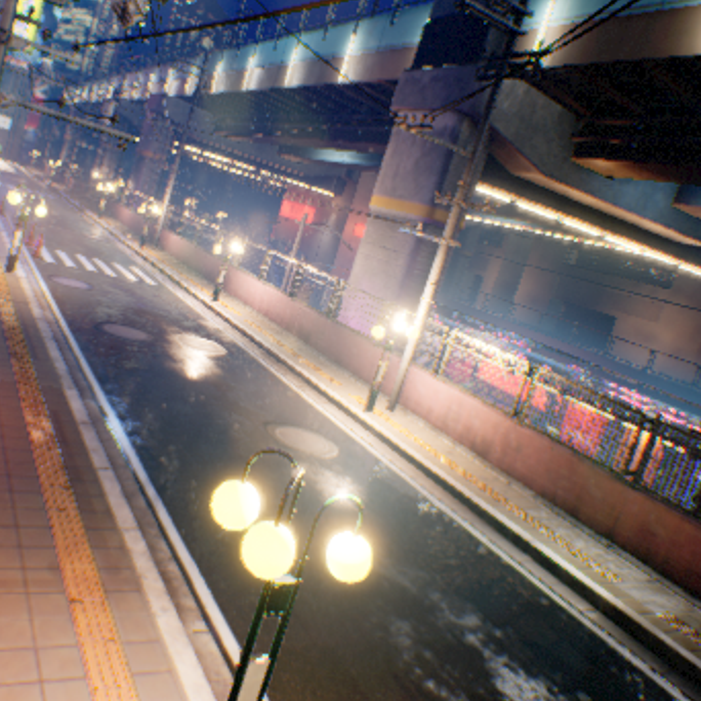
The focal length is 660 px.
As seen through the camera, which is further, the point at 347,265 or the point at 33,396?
the point at 347,265

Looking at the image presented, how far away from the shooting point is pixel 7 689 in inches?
179

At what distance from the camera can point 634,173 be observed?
2037 cm

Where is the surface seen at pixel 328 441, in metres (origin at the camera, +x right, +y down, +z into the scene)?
(-0.49, 1.69, 12.80)

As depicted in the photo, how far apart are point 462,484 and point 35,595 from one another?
26.9ft

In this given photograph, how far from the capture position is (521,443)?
13.5 m

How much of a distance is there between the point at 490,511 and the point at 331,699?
595cm

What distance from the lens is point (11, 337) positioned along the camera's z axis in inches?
463

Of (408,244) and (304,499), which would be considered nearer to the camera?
(304,499)

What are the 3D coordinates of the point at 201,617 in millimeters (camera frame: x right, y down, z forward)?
(-1461, 2533, 6411)

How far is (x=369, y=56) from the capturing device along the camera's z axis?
79.8 feet

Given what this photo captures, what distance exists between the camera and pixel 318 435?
12.9 metres

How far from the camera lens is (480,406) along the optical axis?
14485mm

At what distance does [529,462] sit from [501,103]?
34.8 feet

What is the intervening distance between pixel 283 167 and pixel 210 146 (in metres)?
5.94

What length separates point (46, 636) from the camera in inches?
203

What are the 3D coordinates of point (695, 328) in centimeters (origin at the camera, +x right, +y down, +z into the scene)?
(2736, -209, 5647)

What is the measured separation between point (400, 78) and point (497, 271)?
54.4 m

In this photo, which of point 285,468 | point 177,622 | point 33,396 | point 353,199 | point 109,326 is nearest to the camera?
point 177,622

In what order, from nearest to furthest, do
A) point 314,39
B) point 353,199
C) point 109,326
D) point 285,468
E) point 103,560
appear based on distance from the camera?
1. point 103,560
2. point 285,468
3. point 109,326
4. point 314,39
5. point 353,199

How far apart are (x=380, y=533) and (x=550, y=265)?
6302 cm

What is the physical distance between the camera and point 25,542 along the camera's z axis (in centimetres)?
616
